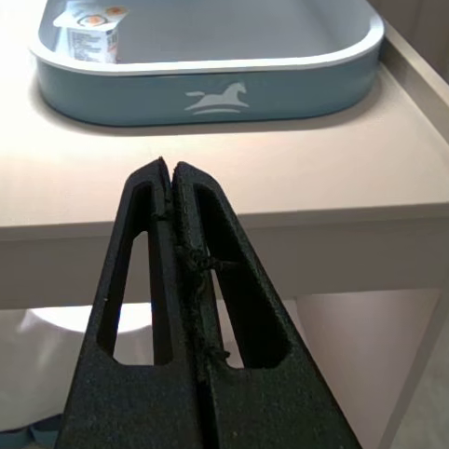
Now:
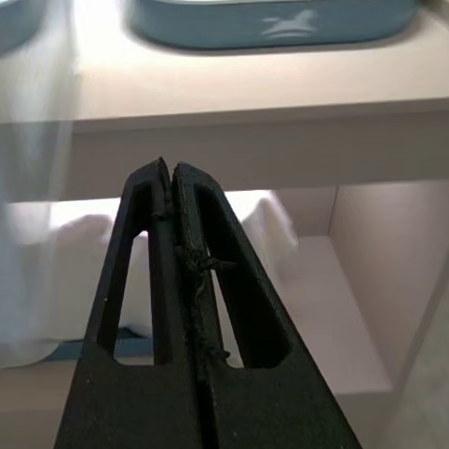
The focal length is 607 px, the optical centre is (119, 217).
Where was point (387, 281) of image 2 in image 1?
[352, 372]
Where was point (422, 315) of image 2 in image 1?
[387, 425]
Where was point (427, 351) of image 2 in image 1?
[408, 414]
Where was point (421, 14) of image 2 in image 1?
[383, 78]
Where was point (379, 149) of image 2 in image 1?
[323, 259]
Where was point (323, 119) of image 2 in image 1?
[250, 228]
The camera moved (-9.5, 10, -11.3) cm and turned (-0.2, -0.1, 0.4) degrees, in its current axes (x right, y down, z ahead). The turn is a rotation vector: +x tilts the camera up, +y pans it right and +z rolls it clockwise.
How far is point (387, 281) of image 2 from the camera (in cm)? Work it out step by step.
Match in image 1: (352, 372)
Lens distortion: small
Without the rotation = (352, 372) rotated by (0.2, 0.1, -0.4) degrees = (354, 368)
Shift in y = 368 - 281 = 87 px
Pixels from centre = 368 - 217 = 151 px
Depth = (focal length * move down - pixels from centre * move ahead) / shift = (607 * 10 - 151 * (-11.3)) / 87 = (6070 - (-1706.3)) / 87 = 7776.3 / 87 = 89.4 cm
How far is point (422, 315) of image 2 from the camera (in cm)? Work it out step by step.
Match in image 1: (387, 425)
Lens distortion: small
Without the rotation = (387, 425) rotated by (0.2, 0.1, -0.4) degrees = (389, 421)
Shift in y = 421 - 315 = 106 px
Pixels from centre = 421 - 217 = 204 px
Depth = (focal length * move down - pixels from centre * move ahead) / shift = (607 * 10 - 204 * (-11.3)) / 106 = (6070 - (-2305.2)) / 106 = 8375.2 / 106 = 79.0 cm
